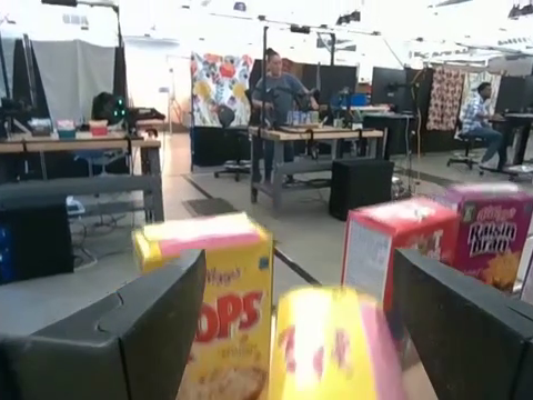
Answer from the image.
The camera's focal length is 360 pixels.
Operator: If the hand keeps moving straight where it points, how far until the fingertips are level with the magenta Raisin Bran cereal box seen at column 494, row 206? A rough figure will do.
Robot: 7 inches.
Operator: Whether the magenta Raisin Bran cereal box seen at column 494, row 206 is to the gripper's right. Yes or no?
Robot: Yes.
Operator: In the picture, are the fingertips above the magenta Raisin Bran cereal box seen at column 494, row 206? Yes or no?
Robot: No.
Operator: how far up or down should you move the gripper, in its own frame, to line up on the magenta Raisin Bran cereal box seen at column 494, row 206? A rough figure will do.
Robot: 2 inches down.
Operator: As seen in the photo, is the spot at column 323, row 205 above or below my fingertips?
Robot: Above.
